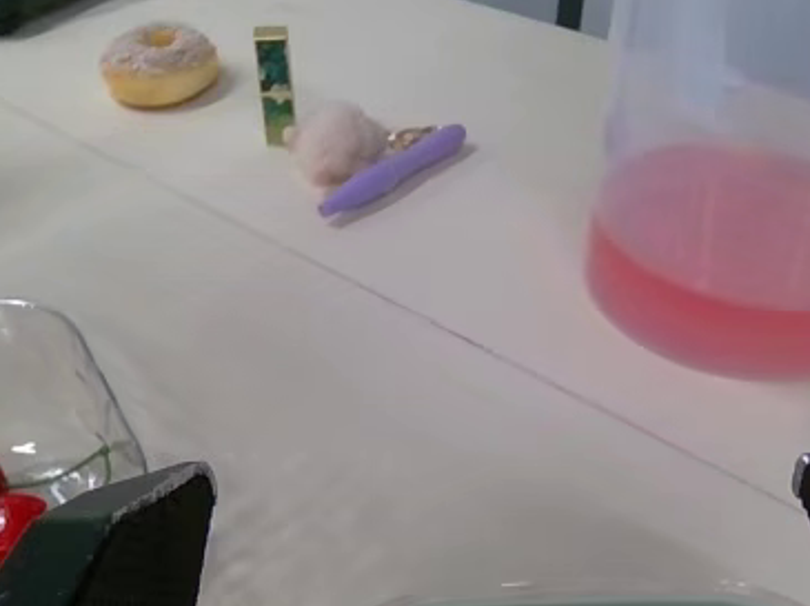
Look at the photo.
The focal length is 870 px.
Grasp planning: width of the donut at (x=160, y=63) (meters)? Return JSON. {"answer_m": 0.080}
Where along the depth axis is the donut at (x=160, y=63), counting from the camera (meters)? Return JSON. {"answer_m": 0.599}
